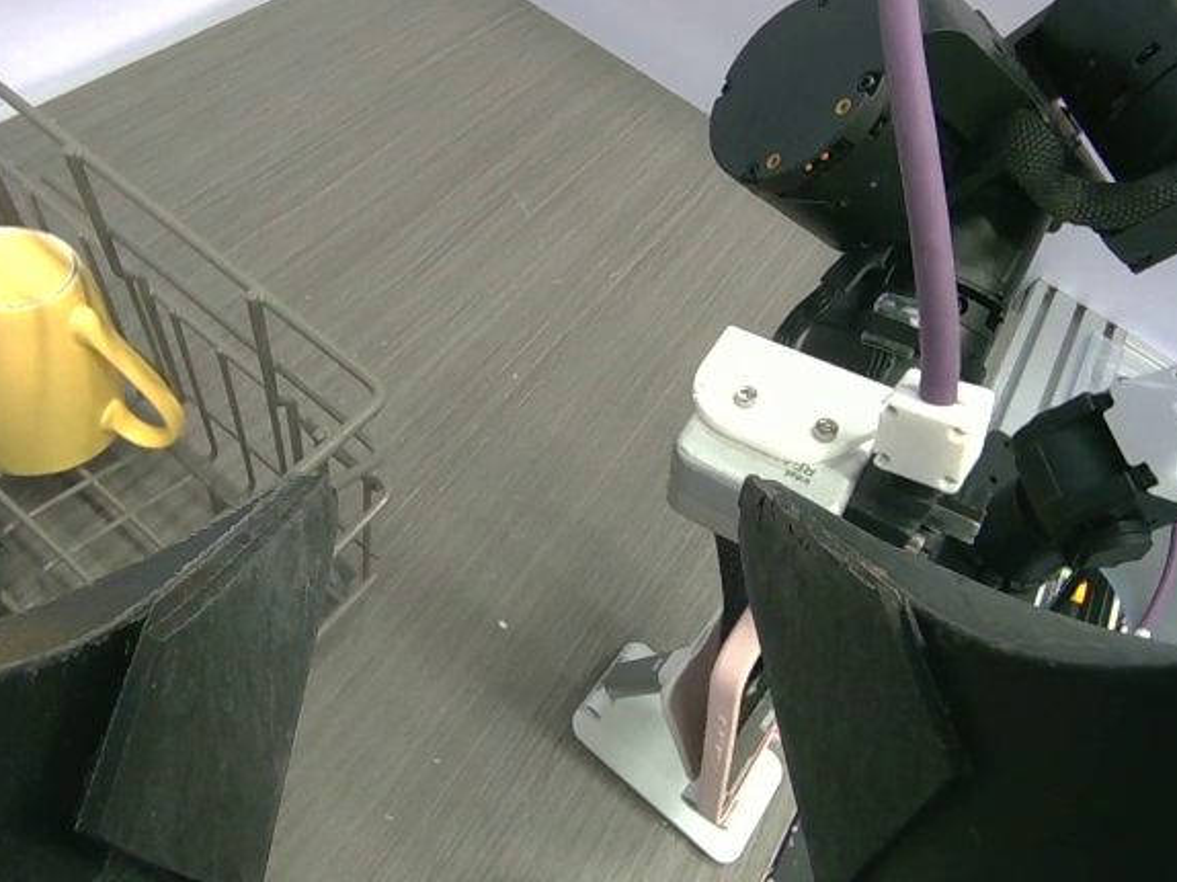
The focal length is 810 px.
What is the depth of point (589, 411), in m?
0.553
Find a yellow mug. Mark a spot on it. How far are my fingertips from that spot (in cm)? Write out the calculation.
Where the fingertips would meet: pixel (535, 492), depth ≈ 14.9 cm
Yellow mug: pixel (29, 364), depth ≈ 35.1 cm
Ahead = object depth - fingertip depth = 35.1 - 14.9 = 20.2 cm
Right of the fingertips ≈ -22.7 cm
Down from the fingertips ≈ -3.1 cm
Total distance = √(ahead² + right² + down²) = √(20.2² + (-22.7)² + (-3.1)²) = 30.5 cm
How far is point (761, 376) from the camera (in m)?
0.196
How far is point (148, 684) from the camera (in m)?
0.079
